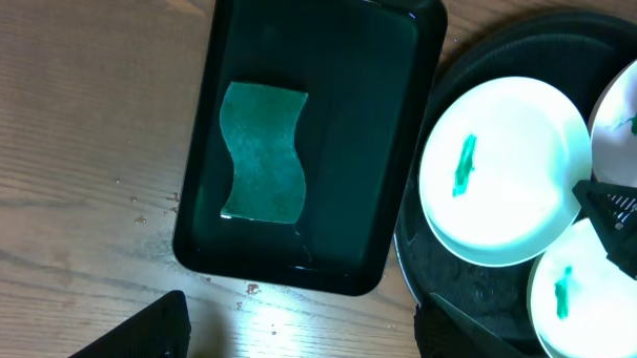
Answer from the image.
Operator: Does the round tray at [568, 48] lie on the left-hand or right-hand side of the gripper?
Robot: right
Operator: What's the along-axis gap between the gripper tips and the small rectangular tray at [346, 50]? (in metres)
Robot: 0.268 m
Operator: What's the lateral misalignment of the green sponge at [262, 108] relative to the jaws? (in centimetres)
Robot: left 3.5 cm
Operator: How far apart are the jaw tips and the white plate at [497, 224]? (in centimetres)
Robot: 33.4 cm
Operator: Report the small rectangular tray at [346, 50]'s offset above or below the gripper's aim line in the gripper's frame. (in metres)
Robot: up 0.048 m
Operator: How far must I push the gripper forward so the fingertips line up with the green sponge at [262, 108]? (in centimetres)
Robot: 21.4 cm
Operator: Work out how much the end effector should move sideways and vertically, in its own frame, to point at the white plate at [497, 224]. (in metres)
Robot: right 0.204 m, down 0.119 m
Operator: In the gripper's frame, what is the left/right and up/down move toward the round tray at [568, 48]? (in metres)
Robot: right 0.267 m, up 0.049 m
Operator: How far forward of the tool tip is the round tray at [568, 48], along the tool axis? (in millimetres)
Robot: 299 mm
